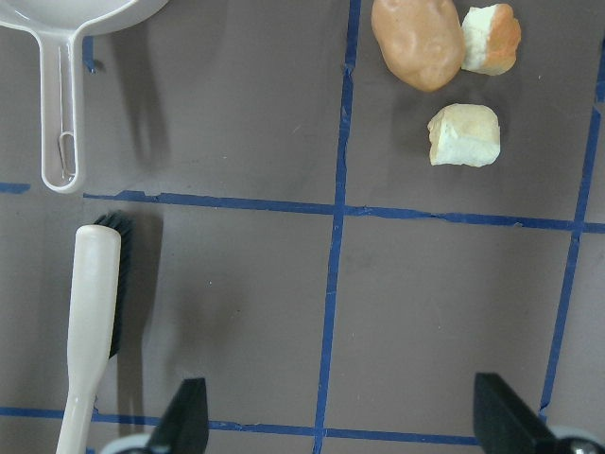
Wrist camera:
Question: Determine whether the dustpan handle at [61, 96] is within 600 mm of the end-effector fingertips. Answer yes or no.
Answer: yes

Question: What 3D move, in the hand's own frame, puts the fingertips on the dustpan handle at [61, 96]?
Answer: left: 205 mm / up: 139 mm / forward: 204 mm

